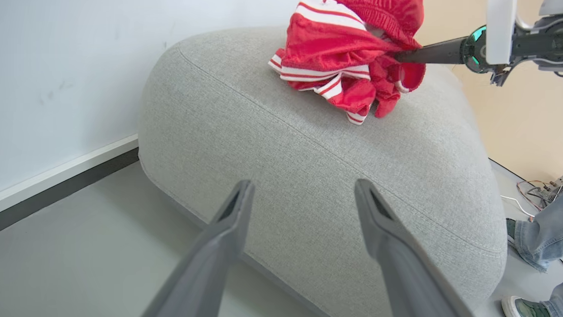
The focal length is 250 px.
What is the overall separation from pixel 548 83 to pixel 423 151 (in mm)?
1537

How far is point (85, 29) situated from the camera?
0.36 meters

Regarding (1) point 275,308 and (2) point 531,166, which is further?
(2) point 531,166

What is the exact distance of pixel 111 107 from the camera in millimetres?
471

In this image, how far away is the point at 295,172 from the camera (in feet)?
0.96

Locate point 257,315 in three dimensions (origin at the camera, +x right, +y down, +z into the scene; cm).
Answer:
(-4.2, 27.4, 42.5)

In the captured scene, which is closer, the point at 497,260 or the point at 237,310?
the point at 497,260

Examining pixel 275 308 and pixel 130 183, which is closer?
pixel 275 308

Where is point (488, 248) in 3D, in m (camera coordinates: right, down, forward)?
(0.243, 0.106, 0.267)

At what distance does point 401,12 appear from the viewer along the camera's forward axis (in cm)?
26.0

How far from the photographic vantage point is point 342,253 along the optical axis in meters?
0.29

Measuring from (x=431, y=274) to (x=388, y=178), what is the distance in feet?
0.78

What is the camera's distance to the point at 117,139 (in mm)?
524

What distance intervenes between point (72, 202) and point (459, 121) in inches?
28.63

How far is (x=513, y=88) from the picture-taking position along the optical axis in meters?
1.26

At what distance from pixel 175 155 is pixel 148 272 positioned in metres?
0.22

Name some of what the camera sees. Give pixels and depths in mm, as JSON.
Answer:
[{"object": "seat", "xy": [297, 141], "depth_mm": 295}, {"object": "clothing", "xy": [351, 49], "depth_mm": 262}]

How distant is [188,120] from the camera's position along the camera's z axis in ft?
1.10
